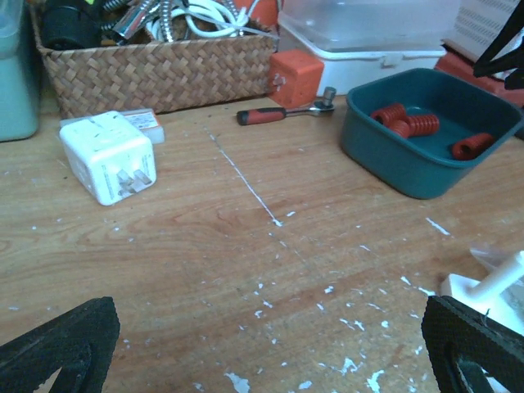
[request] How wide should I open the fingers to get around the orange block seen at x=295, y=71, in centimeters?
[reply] 7.4 cm
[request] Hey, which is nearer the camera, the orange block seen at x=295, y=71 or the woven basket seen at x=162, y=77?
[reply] The woven basket
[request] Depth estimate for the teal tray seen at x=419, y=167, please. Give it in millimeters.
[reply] 325 mm
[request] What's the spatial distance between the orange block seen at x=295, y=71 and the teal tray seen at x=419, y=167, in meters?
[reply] 0.203 m
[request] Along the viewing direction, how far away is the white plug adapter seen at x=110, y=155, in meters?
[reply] 0.256 m
